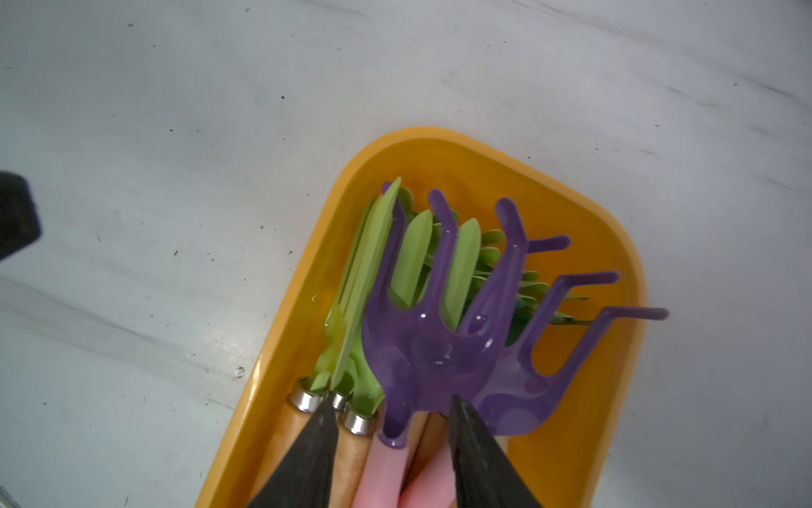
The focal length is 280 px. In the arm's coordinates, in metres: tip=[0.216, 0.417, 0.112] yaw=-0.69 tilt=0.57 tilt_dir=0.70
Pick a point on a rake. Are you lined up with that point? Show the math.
Rake: pixel (421, 347)
Spot straight below the gripper: (389, 381)
Offset right in the image ≈ 0.014 m
Offset up in the image ≈ 0.014 m
Image right, in the arm's axes = (cos(yaw), sin(yaw)) = (cos(-0.69), sin(-0.69)) = (0.771, -0.637)
Image up, in the arm's axes = (-sin(yaw), cos(yaw)) = (0.637, 0.771)
Move = offset right * image right + offset up * image up = 0.014 * (0.771, -0.637) + 0.014 * (0.637, 0.771) = (0.020, 0.002) m
Goal = tip + move = (0.216, 0.417) + (0.020, 0.002) = (0.236, 0.419) m
Distance to move = sqrt(0.020^2 + 0.002^2) = 0.02010 m
Lined up (within 0.02 m)? 0.02010 >= 0.02, so no
